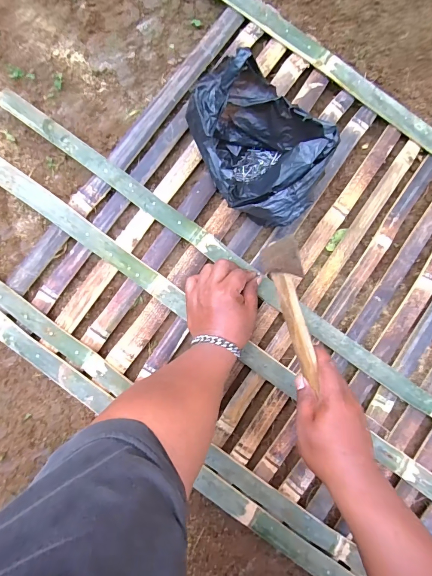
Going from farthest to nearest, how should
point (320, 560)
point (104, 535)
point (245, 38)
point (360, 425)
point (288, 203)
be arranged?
point (245, 38), point (320, 560), point (288, 203), point (360, 425), point (104, 535)

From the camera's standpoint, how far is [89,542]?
6.31 inches

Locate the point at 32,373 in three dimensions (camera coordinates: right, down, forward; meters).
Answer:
(-0.269, 0.125, 0.487)

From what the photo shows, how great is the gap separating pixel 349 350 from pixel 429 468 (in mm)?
210

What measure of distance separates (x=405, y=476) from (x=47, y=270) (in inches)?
23.79

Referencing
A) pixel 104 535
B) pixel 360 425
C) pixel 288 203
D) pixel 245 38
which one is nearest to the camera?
pixel 104 535

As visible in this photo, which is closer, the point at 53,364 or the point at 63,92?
the point at 53,364

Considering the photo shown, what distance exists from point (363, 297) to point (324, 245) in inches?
4.12

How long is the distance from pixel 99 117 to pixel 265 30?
296 mm

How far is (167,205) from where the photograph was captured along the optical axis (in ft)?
1.621

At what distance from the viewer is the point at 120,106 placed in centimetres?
53.2

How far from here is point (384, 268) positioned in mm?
523

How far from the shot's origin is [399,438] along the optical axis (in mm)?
497

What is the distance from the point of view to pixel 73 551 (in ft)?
0.505

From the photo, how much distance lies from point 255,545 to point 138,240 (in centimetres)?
48.1

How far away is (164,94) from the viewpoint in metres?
0.514

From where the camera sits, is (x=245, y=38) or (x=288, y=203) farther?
(x=245, y=38)

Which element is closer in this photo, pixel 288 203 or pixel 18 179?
pixel 288 203

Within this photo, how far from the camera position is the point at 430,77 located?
57.4 centimetres

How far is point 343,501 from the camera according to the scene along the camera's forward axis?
332mm

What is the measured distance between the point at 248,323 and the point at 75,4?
592mm

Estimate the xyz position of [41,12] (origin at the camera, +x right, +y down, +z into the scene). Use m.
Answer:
(-0.285, -0.451, 0.544)

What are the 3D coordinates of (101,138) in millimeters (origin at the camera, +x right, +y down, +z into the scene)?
(-180, -236, 526)
